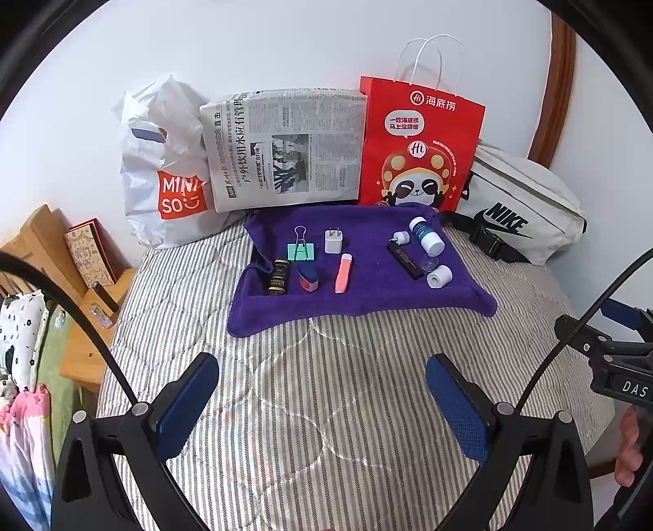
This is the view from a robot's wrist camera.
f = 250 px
### What is the Euclidean distance between the spot at column 469, row 349 and the spot at column 309, row 219 in cm? Return JSON.
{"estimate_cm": 34.2}

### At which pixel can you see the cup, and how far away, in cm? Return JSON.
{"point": null, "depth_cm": null}

### Is there a white Nike waist bag in this image? Return JSON.
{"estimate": true}

### Estimate depth: the spot at column 249, row 140. [cm] Return JSON.
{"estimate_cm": 34.7}

### What's the distance to the black bar near column 404, row 260 from the camera position in cm? Return JSON.
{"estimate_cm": 38.7}

### What's the range from the camera to the white charger plug near column 334, row 241 in cm? Return JSON.
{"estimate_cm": 39.1}

### Determine the distance from the green binder clip near column 301, row 250 to the spot at column 383, row 459. [cm] Return JSON.
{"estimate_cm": 31.3}

